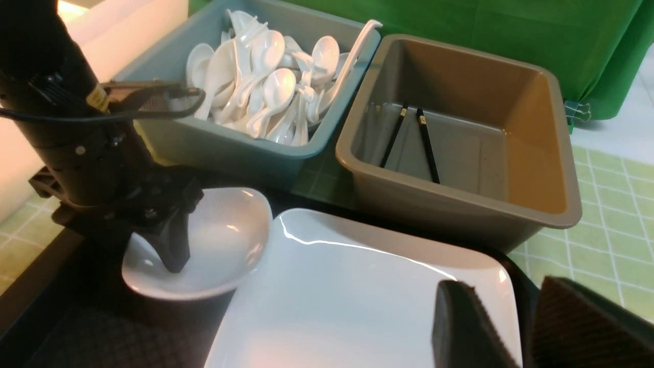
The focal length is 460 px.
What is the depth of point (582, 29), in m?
0.563
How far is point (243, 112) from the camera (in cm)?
50.6
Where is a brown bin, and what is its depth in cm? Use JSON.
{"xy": [541, 123], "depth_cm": 55.8}
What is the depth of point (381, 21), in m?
0.622
